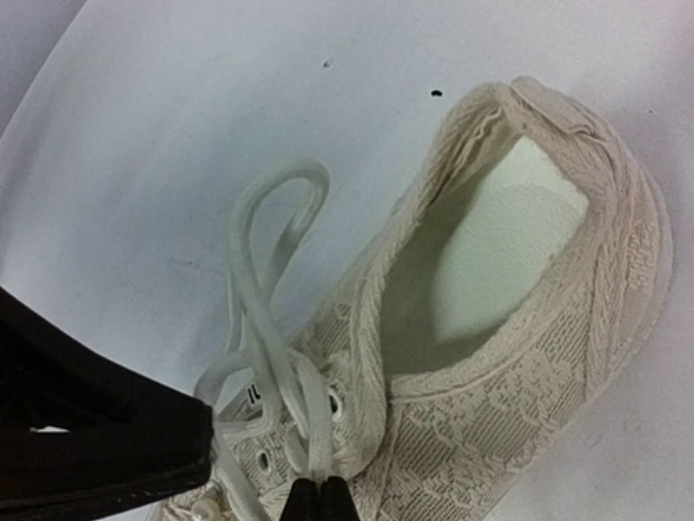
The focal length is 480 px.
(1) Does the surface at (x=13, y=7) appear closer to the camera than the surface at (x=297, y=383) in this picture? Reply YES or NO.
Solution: NO
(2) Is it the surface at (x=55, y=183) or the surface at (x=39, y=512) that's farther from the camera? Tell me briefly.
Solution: the surface at (x=55, y=183)
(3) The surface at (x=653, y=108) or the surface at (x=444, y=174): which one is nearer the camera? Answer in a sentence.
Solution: The surface at (x=444, y=174) is closer.
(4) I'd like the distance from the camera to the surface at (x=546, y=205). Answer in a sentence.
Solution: The depth is 0.154 m.
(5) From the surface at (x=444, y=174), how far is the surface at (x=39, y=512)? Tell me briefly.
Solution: Around 0.114 m, point to point.
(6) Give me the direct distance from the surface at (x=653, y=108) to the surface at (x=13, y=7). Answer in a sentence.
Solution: They're about 0.521 m apart.
